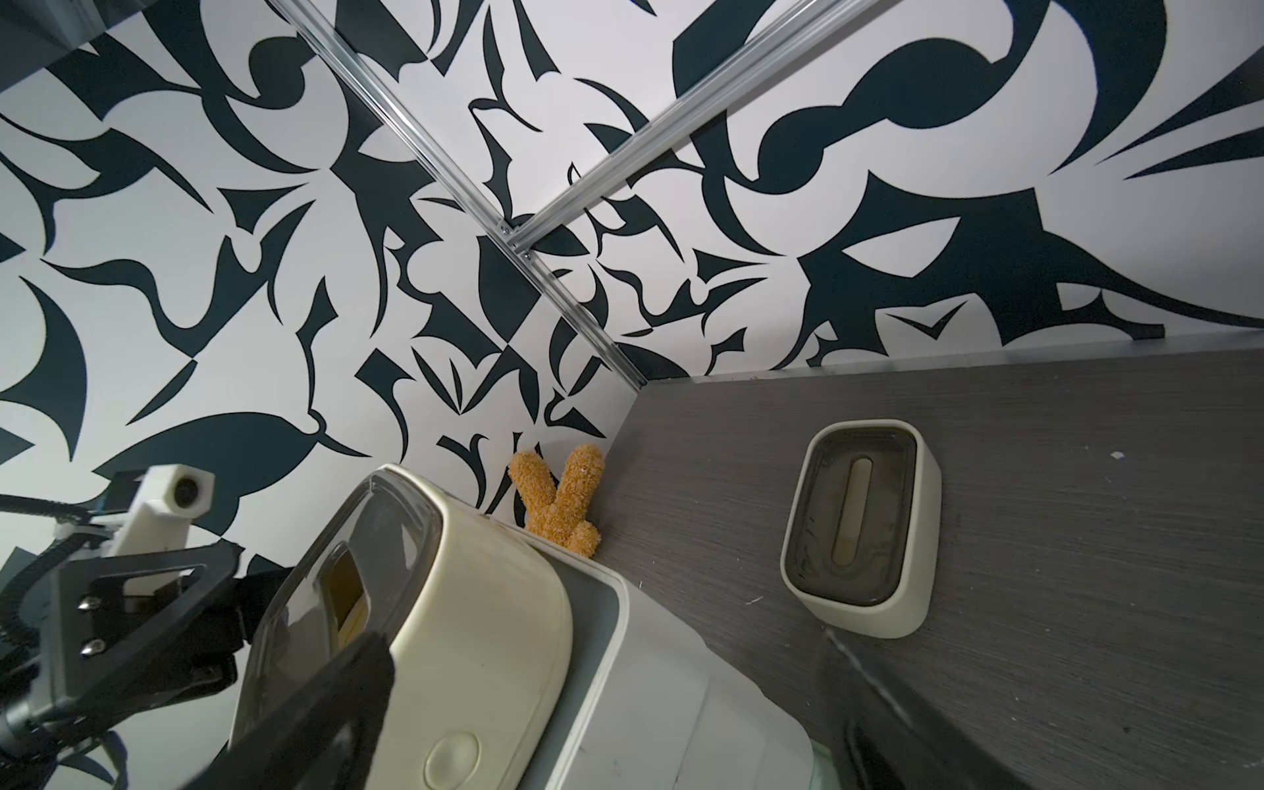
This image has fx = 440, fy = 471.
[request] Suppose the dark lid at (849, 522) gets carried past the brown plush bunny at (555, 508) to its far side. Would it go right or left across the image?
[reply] Left
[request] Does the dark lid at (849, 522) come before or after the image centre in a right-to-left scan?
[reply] Before
